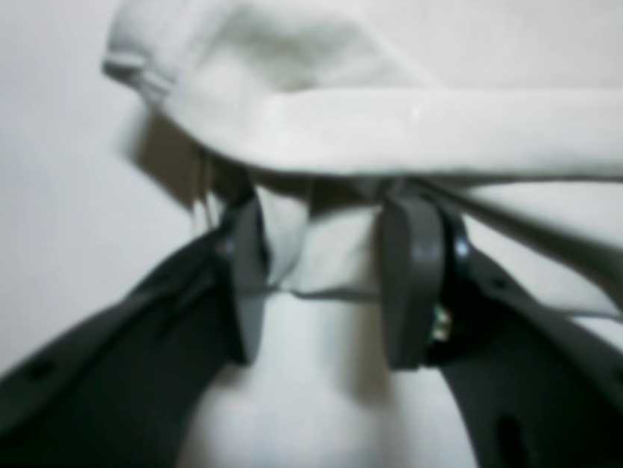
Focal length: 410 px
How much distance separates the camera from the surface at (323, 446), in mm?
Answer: I'd estimate 131 mm.
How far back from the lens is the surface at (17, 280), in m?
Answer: It's roughly 0.123 m from the lens.
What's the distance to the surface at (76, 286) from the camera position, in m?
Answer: Its depth is about 0.124 m.
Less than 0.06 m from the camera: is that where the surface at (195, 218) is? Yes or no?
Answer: no
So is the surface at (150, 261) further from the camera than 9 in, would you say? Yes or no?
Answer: no
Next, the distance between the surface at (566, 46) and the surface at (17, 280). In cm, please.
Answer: It comes to 18.3 cm.
